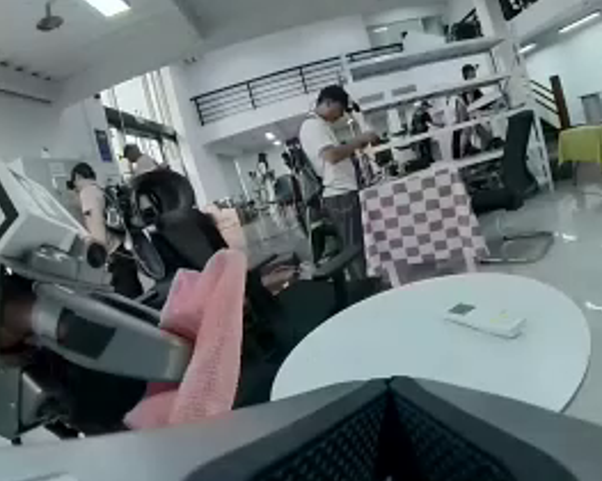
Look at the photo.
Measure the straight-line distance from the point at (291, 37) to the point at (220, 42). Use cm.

212.2 cm

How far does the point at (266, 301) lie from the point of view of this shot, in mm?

1163 mm

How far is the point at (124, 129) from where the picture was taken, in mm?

5490 mm

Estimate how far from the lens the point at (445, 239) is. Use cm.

197.4 cm

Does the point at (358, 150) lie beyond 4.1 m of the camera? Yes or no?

No

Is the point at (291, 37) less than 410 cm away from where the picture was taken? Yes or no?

No

